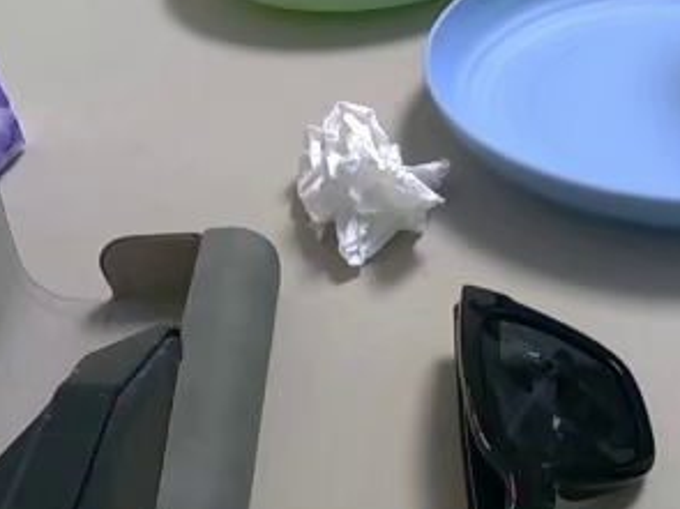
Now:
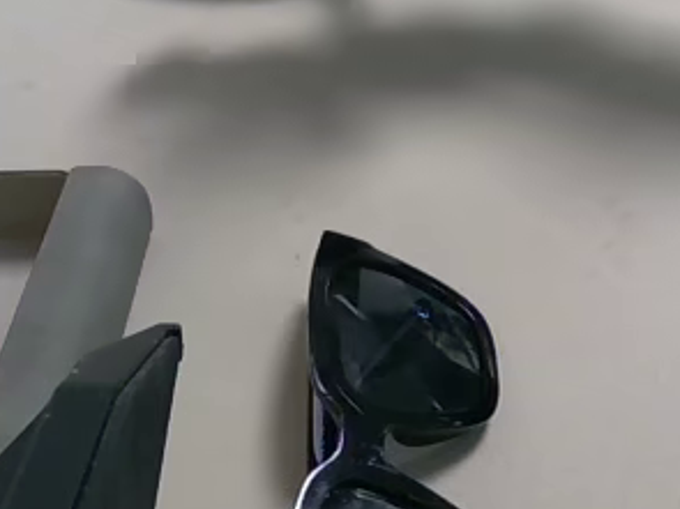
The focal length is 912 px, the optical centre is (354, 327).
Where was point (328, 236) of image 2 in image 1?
[468, 290]
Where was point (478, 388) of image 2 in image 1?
[633, 441]
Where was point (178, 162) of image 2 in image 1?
[296, 218]
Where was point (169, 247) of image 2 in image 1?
[298, 304]
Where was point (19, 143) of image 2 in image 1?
[137, 205]
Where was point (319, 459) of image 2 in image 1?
out of view
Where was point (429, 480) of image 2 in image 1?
out of view
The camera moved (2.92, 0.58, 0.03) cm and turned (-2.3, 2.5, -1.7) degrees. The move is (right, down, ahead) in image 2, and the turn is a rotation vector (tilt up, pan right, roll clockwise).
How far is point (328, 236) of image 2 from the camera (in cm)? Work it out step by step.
Match in image 1: (468, 290)
Lens distortion: small
Corrected for the turn = (468, 290) rotated by (2.3, -2.5, 1.7) degrees = (430, 256)
Disparity in x = 430 - 328 = 102 px
Pixels from centre = 430 - 354 = 76 px
Depth = (focal length × move right - pixels from centre × move ahead) / disparity = (912 × 2.92 - 76 × 0.03) / 102 = (2663.04 - 2.28) / 102 = 2660.76 / 102 = 26.1 cm
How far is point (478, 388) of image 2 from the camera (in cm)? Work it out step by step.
Match in image 1: (633, 441)
Lens distortion: small
Corrected for the turn = (633, 441) rotated by (2.3, -2.5, 1.7) degrees = (586, 410)
Disparity in x = 586 - 478 = 108 px
Pixels from centre = 586 - 354 = 232 px
Depth = (focal length × move right - pixels from centre × move ahead) / disparity = (912 × 2.92 - 232 × 0.03) / 108 = (2663.04 - 6.96) / 108 = 2656.08 / 108 = 24.6 cm
